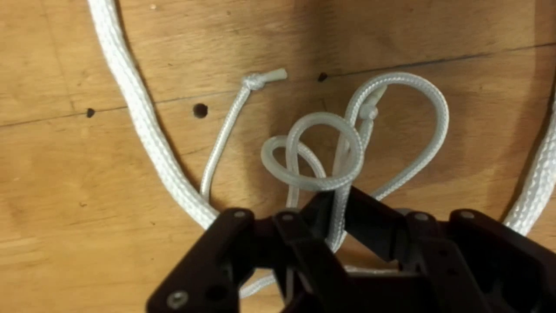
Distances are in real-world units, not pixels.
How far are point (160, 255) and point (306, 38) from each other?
6.85 inches

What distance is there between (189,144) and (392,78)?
0.131 m

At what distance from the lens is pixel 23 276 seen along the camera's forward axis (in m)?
0.231

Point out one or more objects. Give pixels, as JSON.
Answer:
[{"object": "thick white cord", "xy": [145, 121]}, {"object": "thin white cord", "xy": [357, 149]}]

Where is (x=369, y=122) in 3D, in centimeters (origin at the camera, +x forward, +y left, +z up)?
(19.2, -5.4, 2.1)

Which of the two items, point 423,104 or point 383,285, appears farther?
point 423,104

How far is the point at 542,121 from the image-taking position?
19.3cm

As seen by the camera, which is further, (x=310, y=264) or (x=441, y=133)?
(x=441, y=133)

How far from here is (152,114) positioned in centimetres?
20.0

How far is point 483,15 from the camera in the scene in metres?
0.182

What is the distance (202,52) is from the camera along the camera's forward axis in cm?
19.2

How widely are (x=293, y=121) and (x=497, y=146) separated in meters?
0.127

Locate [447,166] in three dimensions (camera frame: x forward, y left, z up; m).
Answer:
(0.202, -0.106, -0.005)

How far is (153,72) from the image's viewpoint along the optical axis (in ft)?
0.643

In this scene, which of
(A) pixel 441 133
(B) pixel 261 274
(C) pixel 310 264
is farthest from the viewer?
(A) pixel 441 133

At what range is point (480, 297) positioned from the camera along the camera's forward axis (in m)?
0.075

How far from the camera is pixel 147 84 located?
19.8 centimetres

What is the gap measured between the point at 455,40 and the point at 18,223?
30.8 centimetres
